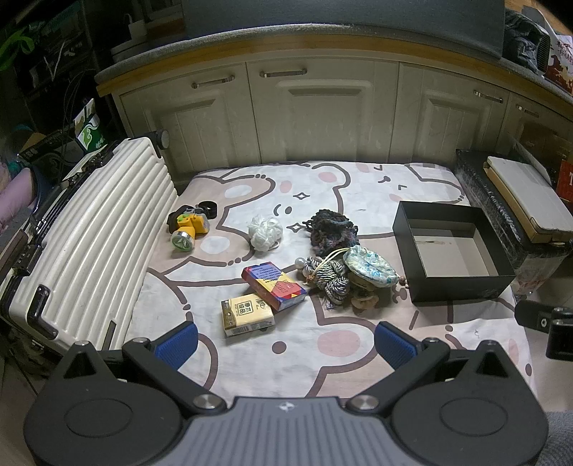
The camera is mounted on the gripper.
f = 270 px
**Question:** From the point of view of a person staring straight into this camera, is the open black box at (452, 253) toward their left or right?
(A) left (B) right
**Answer:** A

**Question:** Shifting my gaze from the yellow headlamp at (188, 229) to the floral pouch at (369, 266) in this shot, do my eyes move right or left?
(A) left (B) right
**Answer:** B

**Question:** Would a hand coming straight in from the right edge of the frame pass the white yarn ball at (266, 231)'s horizontal position before reaching the floral pouch at (369, 266)'s?
(A) no (B) yes
**Answer:** A

**Question:** Is the yellow headlamp at (188, 229) neither left of the centre nor in the exact middle of the photo?
(A) no (B) yes
**Answer:** A

**Question:** Say the white ribbed suitcase at (79, 247) is blown rightward. Does it drift toward the middle or the edge of the image?
(A) the middle (B) the edge
**Answer:** A

